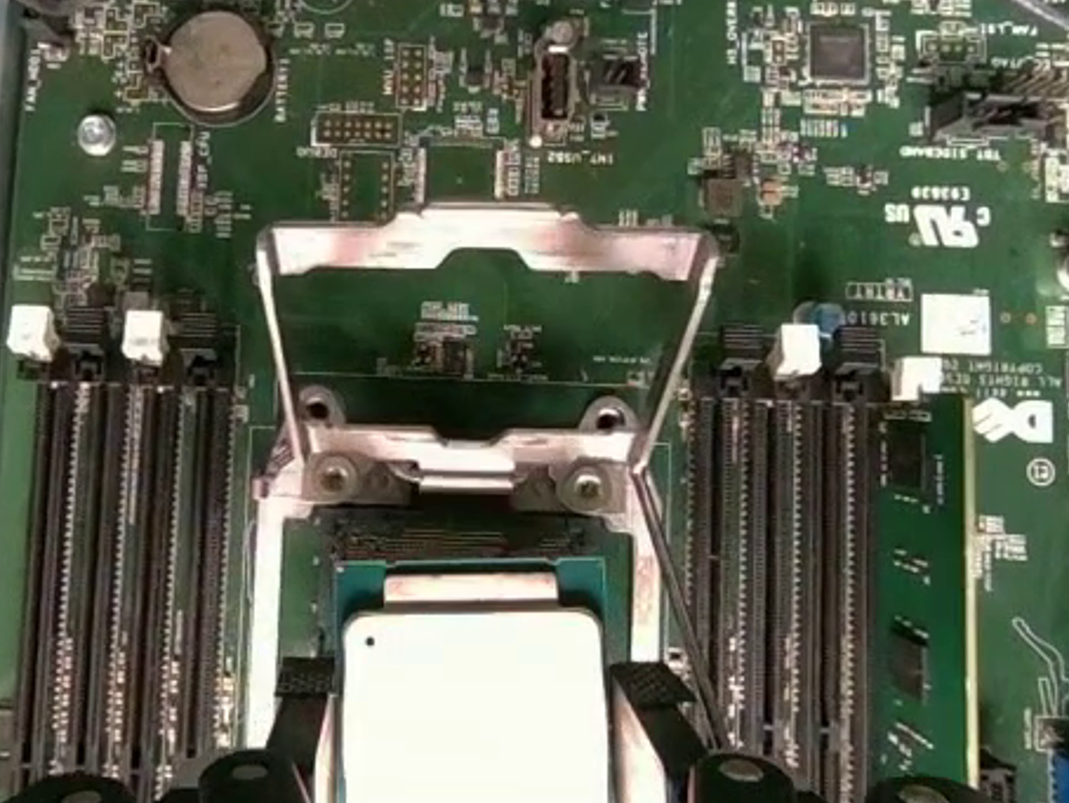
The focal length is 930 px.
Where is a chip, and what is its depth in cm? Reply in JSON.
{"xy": [837, 45], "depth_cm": 18.4}
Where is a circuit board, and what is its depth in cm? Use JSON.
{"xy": [910, 163], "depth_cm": 18.2}
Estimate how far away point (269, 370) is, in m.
0.180
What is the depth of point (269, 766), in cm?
10.5
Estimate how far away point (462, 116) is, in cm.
18.4
